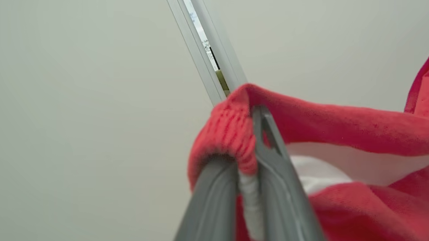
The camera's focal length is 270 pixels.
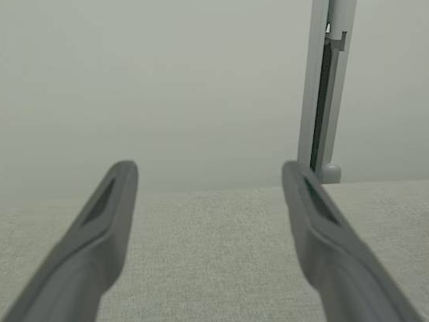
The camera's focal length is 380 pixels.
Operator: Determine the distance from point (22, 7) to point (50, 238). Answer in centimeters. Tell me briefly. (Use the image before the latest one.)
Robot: The distance is about 37.0 centimeters.
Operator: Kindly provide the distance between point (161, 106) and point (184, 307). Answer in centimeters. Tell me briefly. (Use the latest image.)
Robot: Estimated: 51.3 centimeters.
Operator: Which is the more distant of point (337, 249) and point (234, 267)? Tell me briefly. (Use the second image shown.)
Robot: The more distant is point (234, 267).
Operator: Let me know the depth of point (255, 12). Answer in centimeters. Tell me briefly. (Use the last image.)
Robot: Maybe 68.0 centimeters.
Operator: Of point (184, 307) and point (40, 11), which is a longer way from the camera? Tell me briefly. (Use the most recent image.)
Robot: Point (40, 11), by depth.
